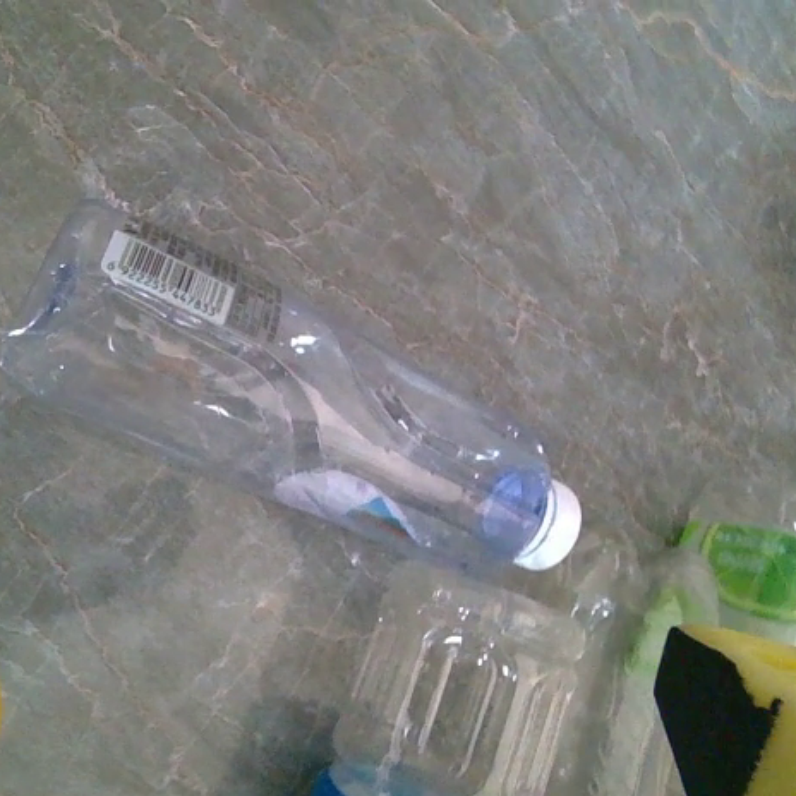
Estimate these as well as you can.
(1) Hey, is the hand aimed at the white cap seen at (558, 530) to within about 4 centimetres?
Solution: No
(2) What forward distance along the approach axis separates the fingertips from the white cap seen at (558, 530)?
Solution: 11 centimetres
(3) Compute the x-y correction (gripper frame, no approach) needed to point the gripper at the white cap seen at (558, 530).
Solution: Right 8 centimetres, down 6 centimetres
